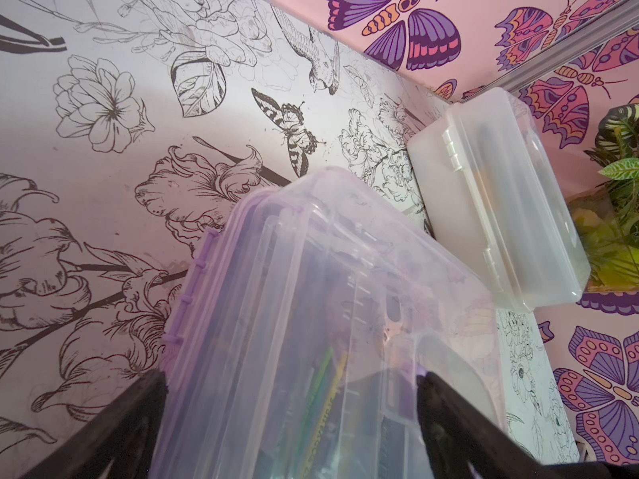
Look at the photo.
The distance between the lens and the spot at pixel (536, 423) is 0.491 m.
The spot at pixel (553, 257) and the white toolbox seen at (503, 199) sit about 0.080 m from each other.
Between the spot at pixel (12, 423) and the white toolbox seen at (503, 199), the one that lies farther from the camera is the white toolbox seen at (503, 199).
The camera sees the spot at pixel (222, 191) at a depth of 0.206 m.
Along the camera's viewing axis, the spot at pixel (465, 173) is 0.372 m out.
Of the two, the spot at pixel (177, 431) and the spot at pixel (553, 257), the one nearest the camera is the spot at pixel (177, 431).
